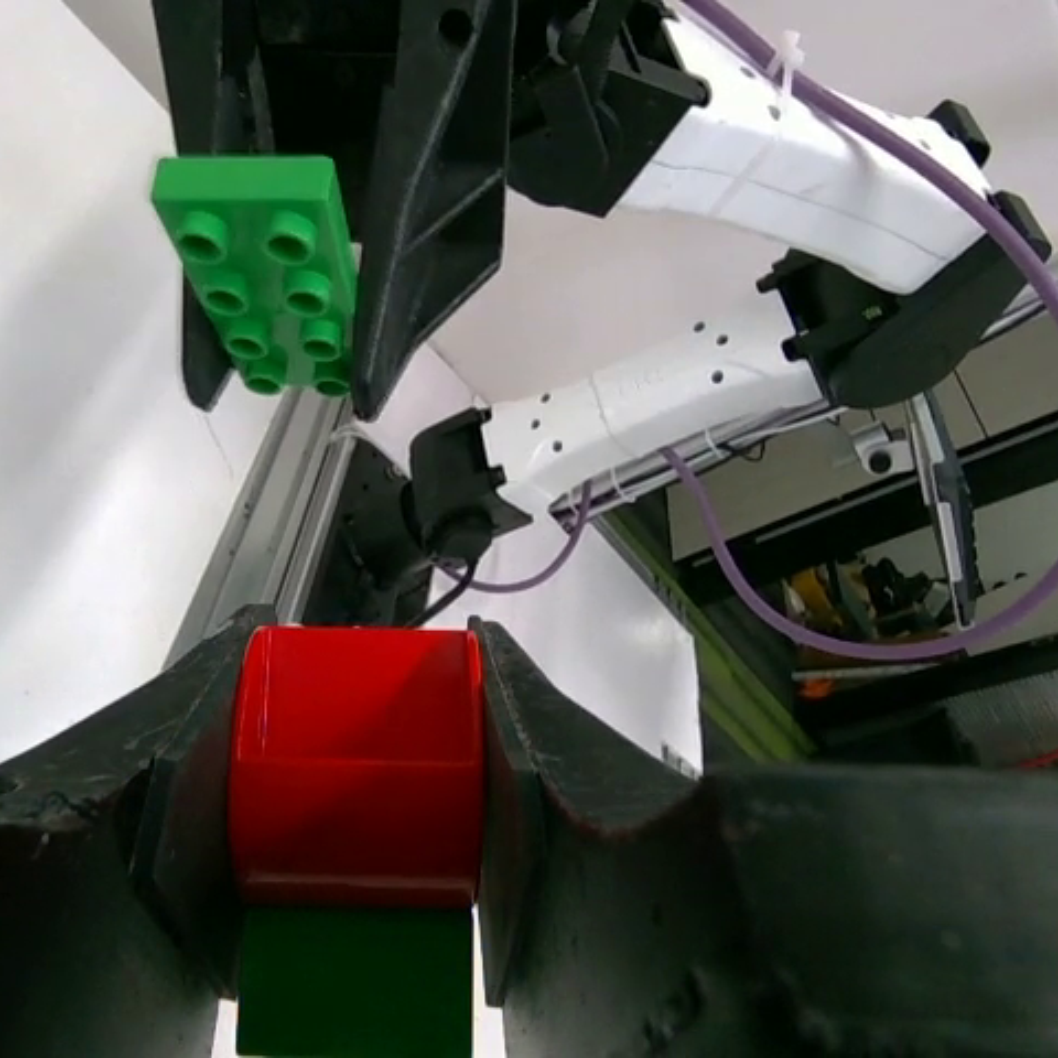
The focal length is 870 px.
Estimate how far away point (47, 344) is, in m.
0.520
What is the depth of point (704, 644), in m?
3.608
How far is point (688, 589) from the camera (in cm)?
374.3
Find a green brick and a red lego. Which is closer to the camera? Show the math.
Green brick: pixel (258, 230), depth ≈ 15.6 cm
Red lego: pixel (355, 739), depth ≈ 11.2 cm
Depths: 11.2 < 15.6
Closer to the camera: red lego
